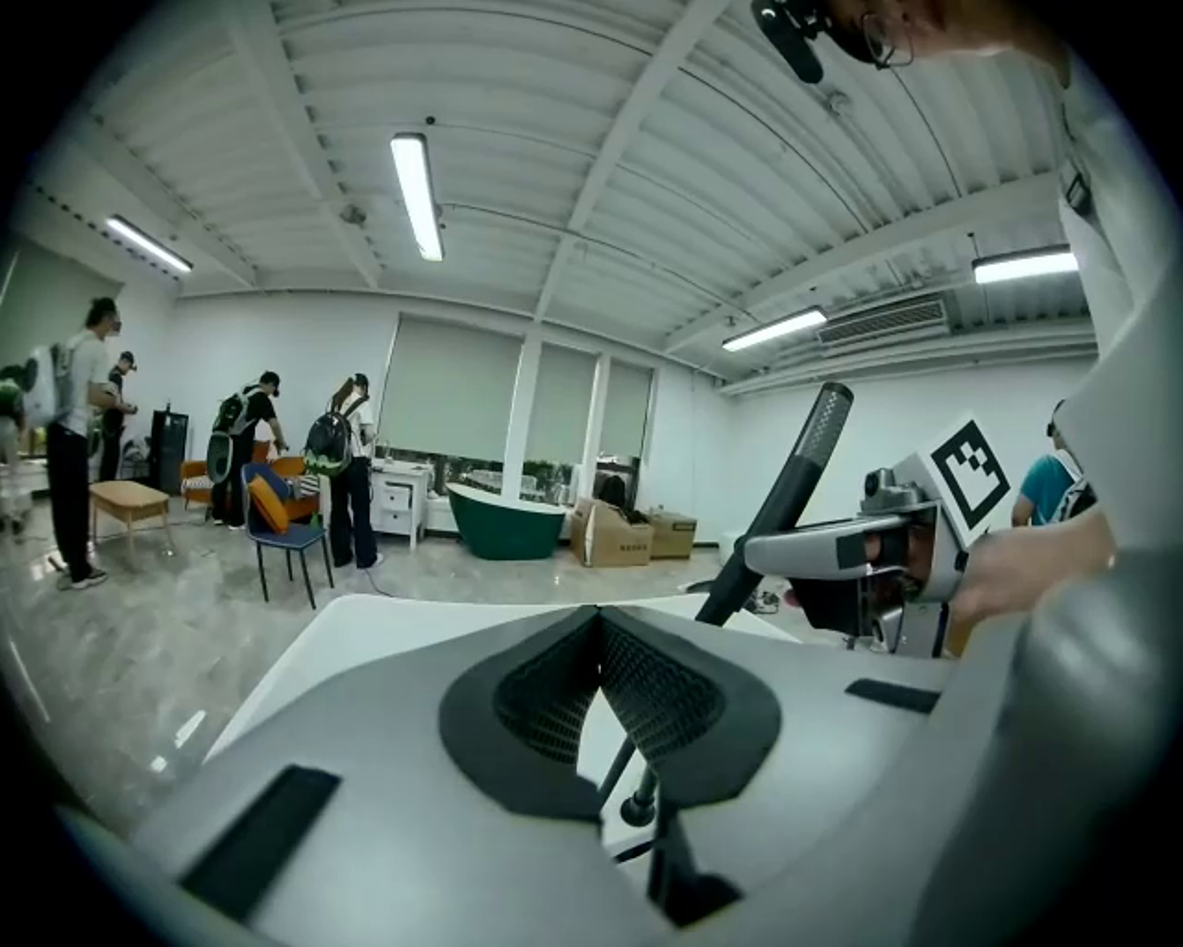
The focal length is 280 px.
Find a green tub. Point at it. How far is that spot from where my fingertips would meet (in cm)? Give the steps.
Where the fingertips would meet: at (613, 602), depth ≈ 11.0 cm
Green tub: at (505, 520), depth ≈ 246.9 cm
Ahead = object depth - fingertip depth = 246.9 - 11.0 = 235.9 cm
Right of the fingertips ≈ -82.5 cm
Down from the fingertips ≈ 37.6 cm
Straight-line distance = √(ahead² + right² + down²) = √(235.9² + (-82.5)² + 37.6²) = 252.7 cm
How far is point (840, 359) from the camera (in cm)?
217.3
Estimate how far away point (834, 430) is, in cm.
15.4
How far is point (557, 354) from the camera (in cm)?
328.6
